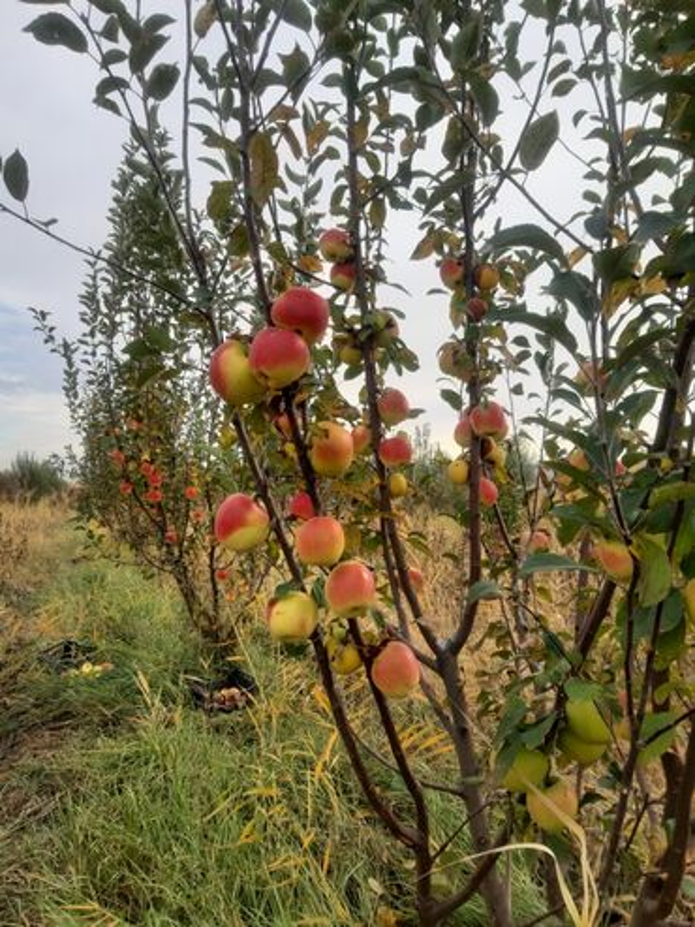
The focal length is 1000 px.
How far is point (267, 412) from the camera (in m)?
1.28
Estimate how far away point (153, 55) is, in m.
1.35
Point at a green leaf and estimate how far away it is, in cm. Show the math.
Pixel: (526, 241)
Endpoints: (493, 235), (560, 247)
Size in pixels = √((560 − 493)² + (247 − 235)²) = 68 px
True size ≈ 6.4 cm
Distance = focal length × true size ÷ size in pixels = 1000 × 6.4 ÷ 68 = 94.1 cm
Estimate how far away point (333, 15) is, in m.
1.23
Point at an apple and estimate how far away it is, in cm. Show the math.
Pixel: (235, 375)
Endpoints: (222, 343), (247, 403)
Size in pixels = √((247 − 222)² + (403 − 343)²) = 65 px
True size ≈ 7.8 cm
Distance = focal length × true size ÷ size in pixels = 1000 × 7.8 ÷ 65 = 120.0 cm
